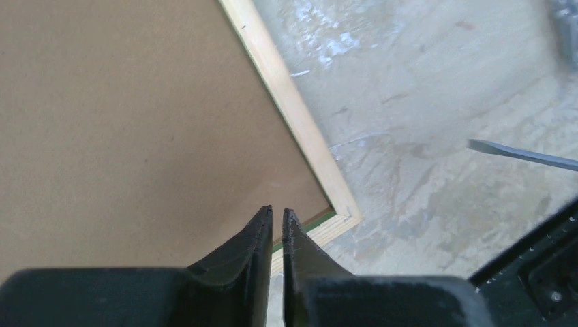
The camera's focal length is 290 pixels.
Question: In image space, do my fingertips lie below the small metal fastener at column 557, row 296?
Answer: no

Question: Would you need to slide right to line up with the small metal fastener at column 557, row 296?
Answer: yes

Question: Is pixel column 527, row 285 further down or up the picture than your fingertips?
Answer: down

